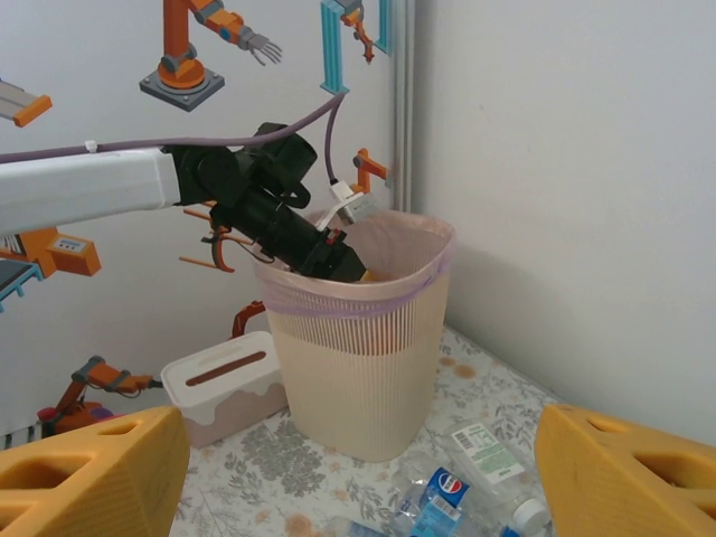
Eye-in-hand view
Give the depth of the white box at pixel (224, 380) relative to the camera.
=> 67.2 centimetres
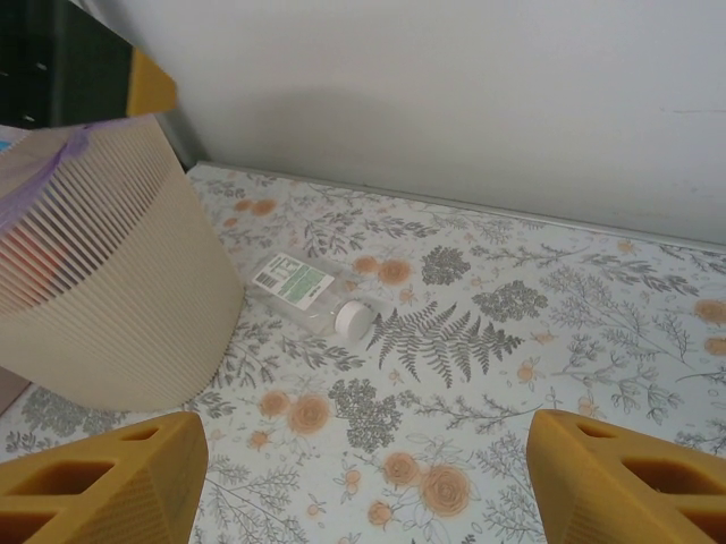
Give the depth of pixel (208, 134) relative to the camera.
=> 85.4 centimetres
